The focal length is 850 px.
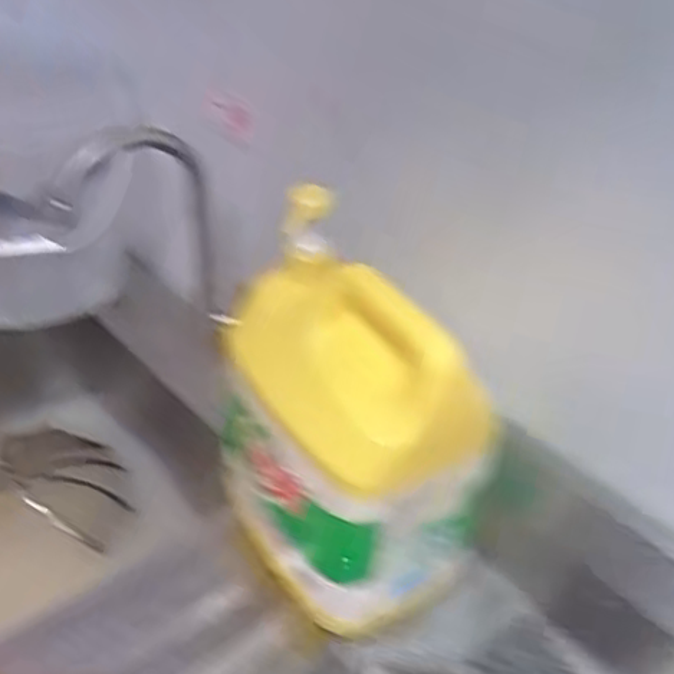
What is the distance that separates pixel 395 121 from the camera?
25.58 inches

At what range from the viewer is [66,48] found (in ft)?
3.407

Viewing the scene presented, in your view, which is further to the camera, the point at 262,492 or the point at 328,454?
the point at 262,492

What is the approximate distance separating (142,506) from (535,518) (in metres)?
0.522

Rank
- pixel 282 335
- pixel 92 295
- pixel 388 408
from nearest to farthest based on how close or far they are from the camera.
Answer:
pixel 388 408 → pixel 282 335 → pixel 92 295

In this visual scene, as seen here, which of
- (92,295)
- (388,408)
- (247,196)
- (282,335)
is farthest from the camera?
(92,295)

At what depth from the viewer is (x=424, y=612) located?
64.0 cm

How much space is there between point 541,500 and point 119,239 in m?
0.652

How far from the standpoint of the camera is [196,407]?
0.901 metres

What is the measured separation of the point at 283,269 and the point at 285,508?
0.178 meters

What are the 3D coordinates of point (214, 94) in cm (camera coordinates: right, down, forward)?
(-12.9, -25.7, 89.7)

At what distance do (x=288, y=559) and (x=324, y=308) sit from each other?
199 millimetres

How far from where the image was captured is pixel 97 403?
1126 mm

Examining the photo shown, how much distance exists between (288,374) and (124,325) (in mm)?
460

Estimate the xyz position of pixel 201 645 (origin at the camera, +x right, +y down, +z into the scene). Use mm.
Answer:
(-104, 237, 646)

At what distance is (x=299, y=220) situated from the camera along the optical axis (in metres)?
0.605

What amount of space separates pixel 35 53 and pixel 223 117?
34.0 cm

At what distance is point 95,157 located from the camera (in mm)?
779

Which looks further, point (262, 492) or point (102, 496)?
point (102, 496)

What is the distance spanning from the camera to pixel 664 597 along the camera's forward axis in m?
0.584

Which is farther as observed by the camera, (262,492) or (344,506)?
(262,492)

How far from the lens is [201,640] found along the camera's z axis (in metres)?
0.652

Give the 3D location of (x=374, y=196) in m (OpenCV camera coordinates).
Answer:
(0.033, -0.126, 0.759)
